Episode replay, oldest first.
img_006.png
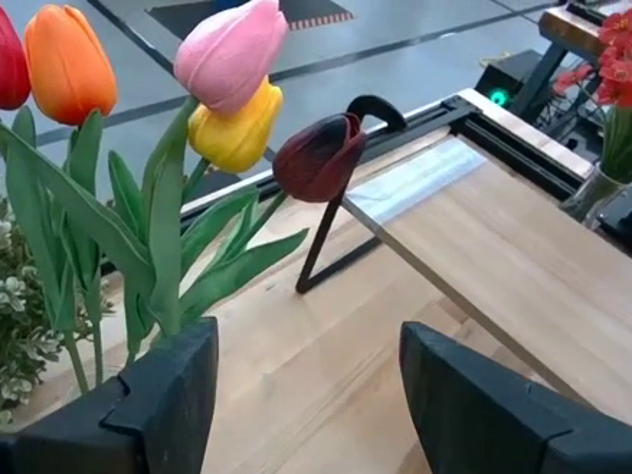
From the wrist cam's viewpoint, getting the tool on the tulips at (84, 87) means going up.
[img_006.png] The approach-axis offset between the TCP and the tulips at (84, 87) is 9.8cm.
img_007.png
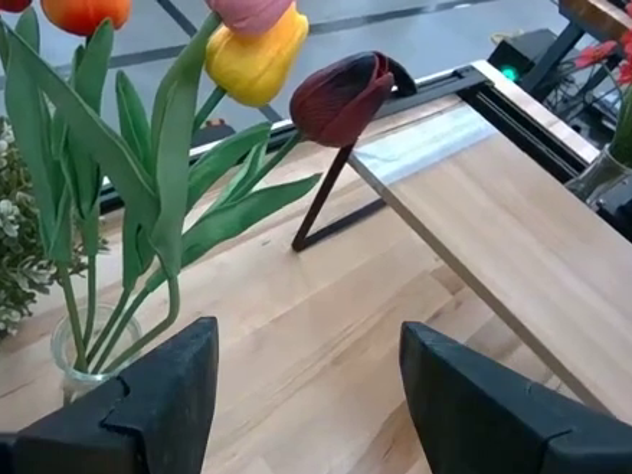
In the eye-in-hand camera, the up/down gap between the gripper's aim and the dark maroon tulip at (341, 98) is 5.4cm up.
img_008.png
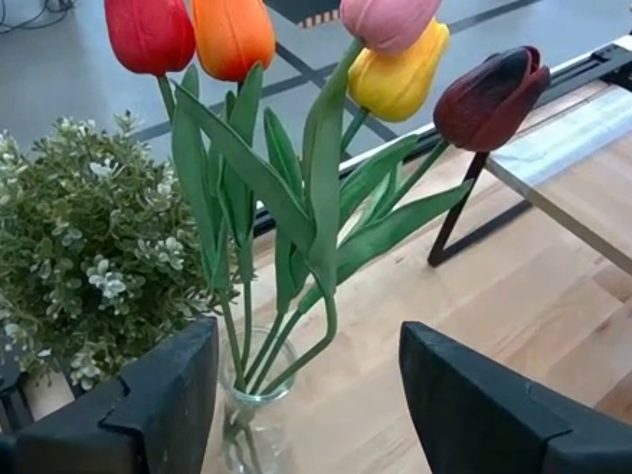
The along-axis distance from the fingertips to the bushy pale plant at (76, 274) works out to 15.0cm.
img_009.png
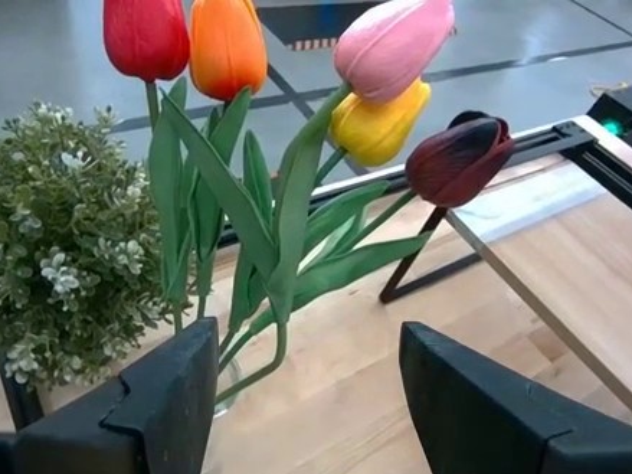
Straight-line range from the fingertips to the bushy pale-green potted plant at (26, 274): 19.5cm.
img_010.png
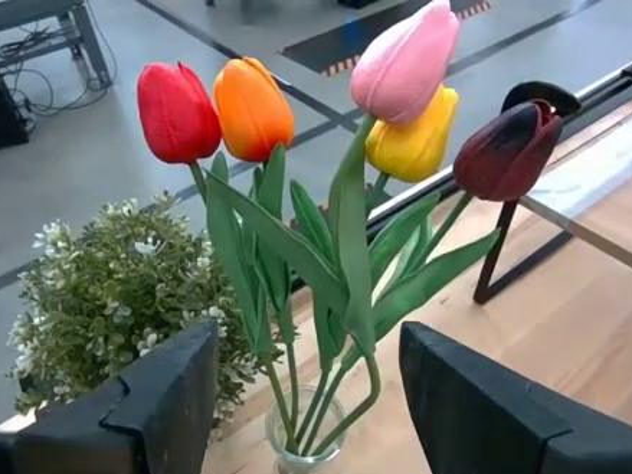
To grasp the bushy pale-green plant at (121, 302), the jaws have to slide left.
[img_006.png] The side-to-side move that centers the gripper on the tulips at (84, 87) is 8.5cm to the left.
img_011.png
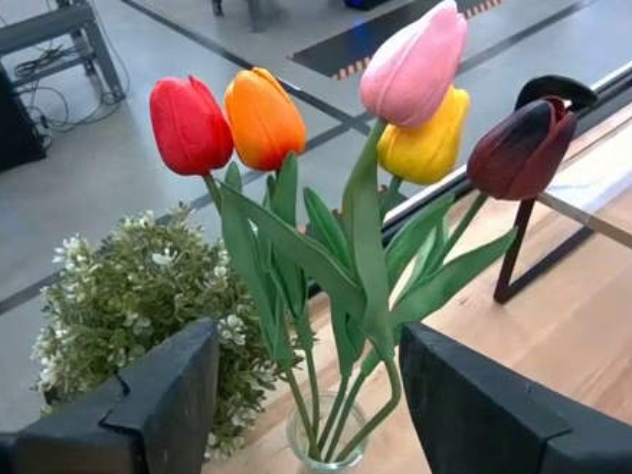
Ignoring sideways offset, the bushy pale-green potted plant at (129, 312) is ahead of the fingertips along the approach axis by 13.5cm.
